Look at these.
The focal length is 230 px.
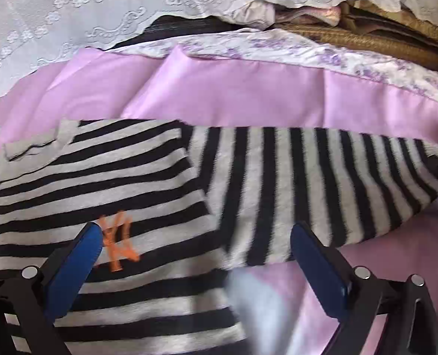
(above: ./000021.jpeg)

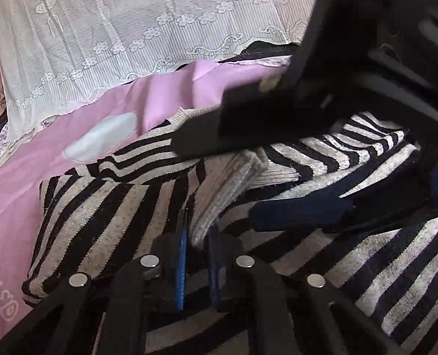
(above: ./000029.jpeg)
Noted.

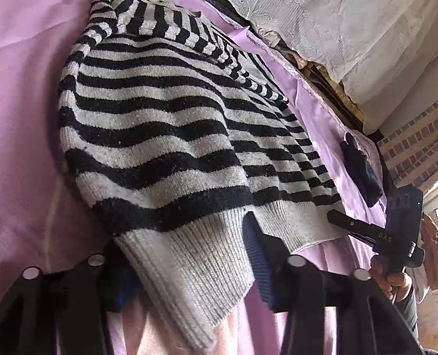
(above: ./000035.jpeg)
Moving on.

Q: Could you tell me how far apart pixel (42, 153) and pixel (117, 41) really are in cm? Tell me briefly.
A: 14.4 centimetres
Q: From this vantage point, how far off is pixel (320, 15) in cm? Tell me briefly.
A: 62.8 centimetres, roughly.
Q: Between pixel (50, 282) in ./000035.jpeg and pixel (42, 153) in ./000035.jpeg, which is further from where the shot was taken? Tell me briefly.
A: Looks like pixel (42, 153) in ./000035.jpeg.
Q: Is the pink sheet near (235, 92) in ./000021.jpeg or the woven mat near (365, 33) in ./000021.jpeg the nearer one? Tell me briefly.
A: The pink sheet.
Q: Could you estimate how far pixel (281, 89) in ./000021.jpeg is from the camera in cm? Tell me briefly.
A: 26.9 centimetres from the camera.
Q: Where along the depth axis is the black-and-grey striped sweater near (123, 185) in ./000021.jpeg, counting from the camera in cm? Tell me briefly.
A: The black-and-grey striped sweater near (123, 185) in ./000021.jpeg sits about 19.5 centimetres away.
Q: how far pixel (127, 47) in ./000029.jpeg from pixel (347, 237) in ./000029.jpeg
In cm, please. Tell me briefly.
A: Estimated: 70.7 centimetres.
